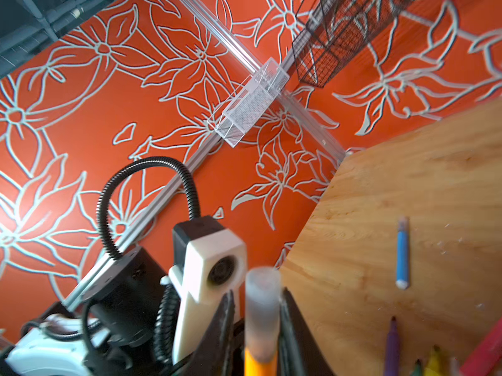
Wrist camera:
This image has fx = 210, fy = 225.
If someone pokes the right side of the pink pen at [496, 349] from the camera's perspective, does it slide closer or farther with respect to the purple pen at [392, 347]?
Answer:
closer
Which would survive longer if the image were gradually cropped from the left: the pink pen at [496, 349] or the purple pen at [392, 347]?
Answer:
the pink pen
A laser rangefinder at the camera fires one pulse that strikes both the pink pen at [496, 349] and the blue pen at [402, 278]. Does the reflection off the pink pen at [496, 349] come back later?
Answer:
no
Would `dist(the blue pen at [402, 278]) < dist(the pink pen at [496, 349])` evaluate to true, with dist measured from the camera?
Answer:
no
